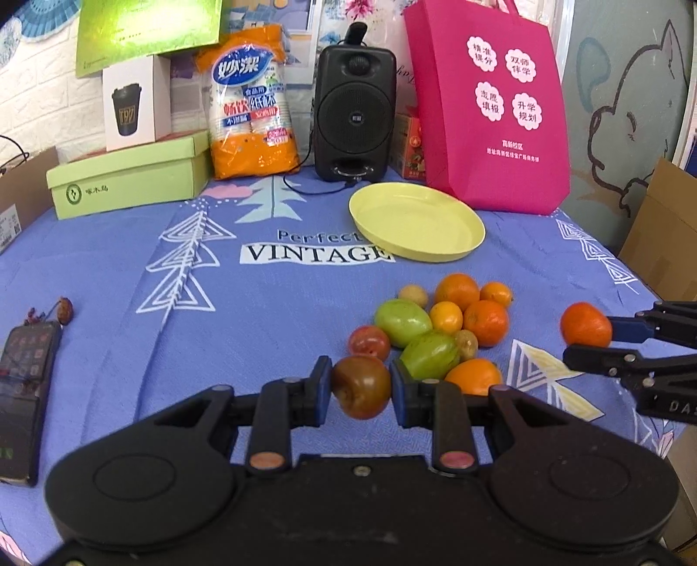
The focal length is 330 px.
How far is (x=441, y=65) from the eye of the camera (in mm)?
410

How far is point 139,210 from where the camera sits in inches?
15.68

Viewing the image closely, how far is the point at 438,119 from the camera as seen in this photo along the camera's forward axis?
0.44 metres

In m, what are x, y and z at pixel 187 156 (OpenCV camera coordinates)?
(-0.249, -0.188, 0.392)

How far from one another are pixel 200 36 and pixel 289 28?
0.17 metres

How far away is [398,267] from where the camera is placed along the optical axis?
35.9 centimetres

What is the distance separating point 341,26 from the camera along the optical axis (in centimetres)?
45.5

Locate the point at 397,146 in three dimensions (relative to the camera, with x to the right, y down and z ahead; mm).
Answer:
(69, -264, 569)

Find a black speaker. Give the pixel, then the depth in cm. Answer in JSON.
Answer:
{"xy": [355, 118], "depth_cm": 46.1}

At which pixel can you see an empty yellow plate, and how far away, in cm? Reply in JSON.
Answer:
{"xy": [466, 244], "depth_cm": 40.1}

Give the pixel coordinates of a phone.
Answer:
(26, 379)

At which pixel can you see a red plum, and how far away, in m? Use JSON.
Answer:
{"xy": [369, 342], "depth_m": 0.236}

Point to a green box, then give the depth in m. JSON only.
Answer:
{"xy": [126, 179], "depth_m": 0.381}

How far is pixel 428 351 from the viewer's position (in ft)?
0.72

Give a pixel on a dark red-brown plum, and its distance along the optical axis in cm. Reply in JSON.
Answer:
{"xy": [362, 386], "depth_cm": 13.8}

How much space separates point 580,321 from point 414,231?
0.27 m

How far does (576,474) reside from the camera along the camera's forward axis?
0.152ft

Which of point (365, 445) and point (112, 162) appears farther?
point (112, 162)

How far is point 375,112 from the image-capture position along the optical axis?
1.514 ft

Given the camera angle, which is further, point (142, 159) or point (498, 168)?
point (498, 168)

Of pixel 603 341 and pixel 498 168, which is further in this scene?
pixel 498 168

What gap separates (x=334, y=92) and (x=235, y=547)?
1.719ft

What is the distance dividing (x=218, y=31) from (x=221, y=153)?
0.693ft
